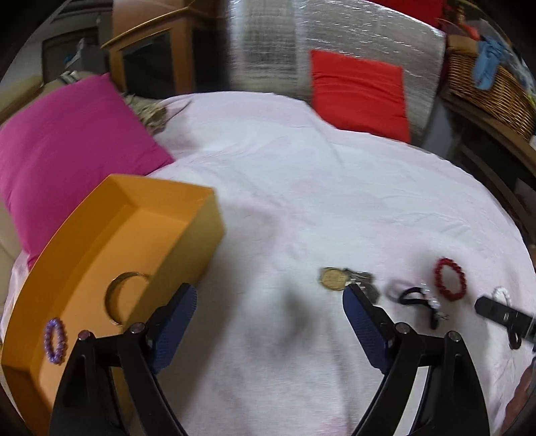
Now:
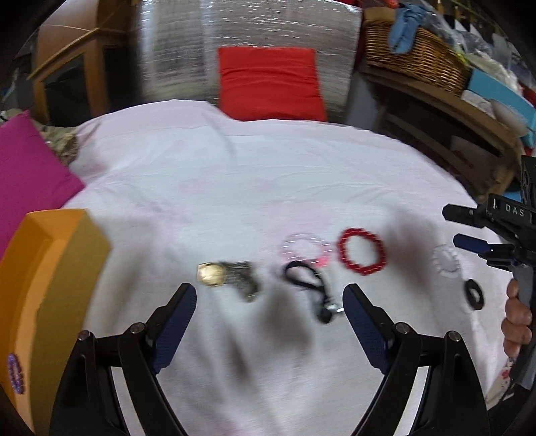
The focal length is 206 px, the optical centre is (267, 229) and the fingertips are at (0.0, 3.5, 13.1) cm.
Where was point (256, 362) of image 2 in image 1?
[364, 367]
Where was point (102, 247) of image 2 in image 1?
[217, 231]
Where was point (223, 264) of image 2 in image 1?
[347, 271]
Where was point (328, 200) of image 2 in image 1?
[428, 229]
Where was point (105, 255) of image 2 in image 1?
[218, 240]
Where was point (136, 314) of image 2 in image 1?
[256, 308]
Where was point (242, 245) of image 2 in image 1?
[360, 256]
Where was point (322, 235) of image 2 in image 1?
[424, 259]
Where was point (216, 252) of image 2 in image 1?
[337, 258]
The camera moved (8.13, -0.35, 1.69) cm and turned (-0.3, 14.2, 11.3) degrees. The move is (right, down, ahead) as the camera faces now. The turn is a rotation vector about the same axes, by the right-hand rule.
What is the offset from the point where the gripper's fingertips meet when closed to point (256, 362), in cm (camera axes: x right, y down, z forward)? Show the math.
Same point in image 1: (364, 367)
Lens distortion: too large to triangulate
Estimated depth ≈ 13.6 cm
Right of the camera ≈ -0.9 cm
Down from the camera ≈ 10.3 cm
From the fingertips = (right, down, depth) - fingertips = (-0.9, 10.3, 13.6) - (0.0, 3.5, 13.1) = (-0.9, 6.8, 0.5) cm
If I closed now, would that point be between the fingertips? no
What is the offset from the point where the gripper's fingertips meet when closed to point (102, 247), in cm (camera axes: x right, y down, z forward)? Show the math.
Same point in image 1: (217, 231)
Lens distortion: too large to triangulate
Estimated depth ≈ 17.2 cm
Right of the camera ≈ -18.2 cm
Down from the camera ≈ 1.9 cm
From the fingertips = (right, down, depth) - fingertips = (-18.2, 1.9, 17.2) - (0.0, 3.5, 13.1) = (-18.2, -1.6, 4.1) cm
If I closed now, would that point be between the fingertips? no
